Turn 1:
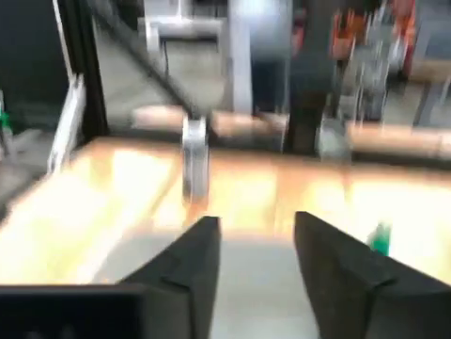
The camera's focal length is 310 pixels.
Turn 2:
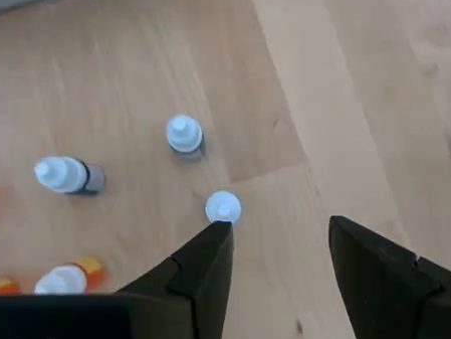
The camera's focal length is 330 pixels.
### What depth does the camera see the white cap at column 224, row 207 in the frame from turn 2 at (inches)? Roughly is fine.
~7 in.

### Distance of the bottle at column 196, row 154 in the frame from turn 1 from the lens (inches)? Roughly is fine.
~15 in.

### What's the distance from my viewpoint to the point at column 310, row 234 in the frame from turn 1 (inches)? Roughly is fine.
~3 in.

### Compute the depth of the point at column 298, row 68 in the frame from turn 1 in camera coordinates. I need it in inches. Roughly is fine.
~17 in.

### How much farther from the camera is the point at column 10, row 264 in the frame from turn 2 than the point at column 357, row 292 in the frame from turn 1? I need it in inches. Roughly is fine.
5 in.

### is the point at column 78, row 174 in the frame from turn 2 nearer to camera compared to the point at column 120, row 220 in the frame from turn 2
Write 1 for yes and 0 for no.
1

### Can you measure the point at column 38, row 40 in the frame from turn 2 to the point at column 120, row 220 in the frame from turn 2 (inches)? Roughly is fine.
~5 in.

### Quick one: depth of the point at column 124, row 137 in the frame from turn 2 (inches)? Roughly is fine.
~8 in.

